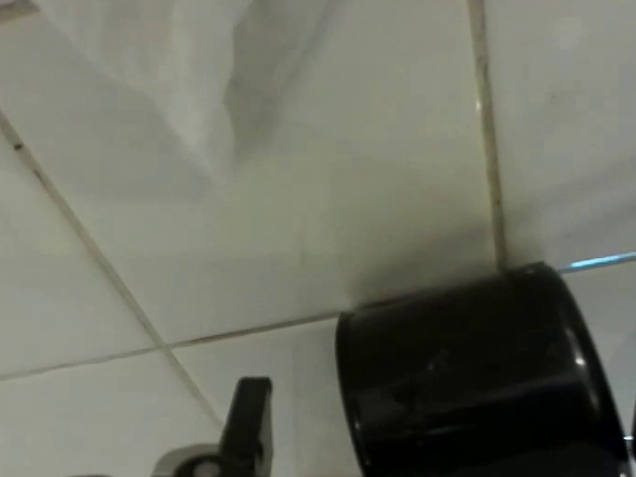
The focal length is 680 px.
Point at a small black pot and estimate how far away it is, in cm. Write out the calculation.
Pixel: (484, 422)
Edges: (355, 446), (605, 381)
Size in pixels = sqrt((605 - 355)**2 + (446 - 381)**2) = 258 px
True size ~ 5.8 cm
Depth = focal length * true size / size in pixels = 680 * 5.8 / 258 = 15.3 cm
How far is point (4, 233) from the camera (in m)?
0.192
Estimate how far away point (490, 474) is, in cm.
15.5
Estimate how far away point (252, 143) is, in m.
0.169
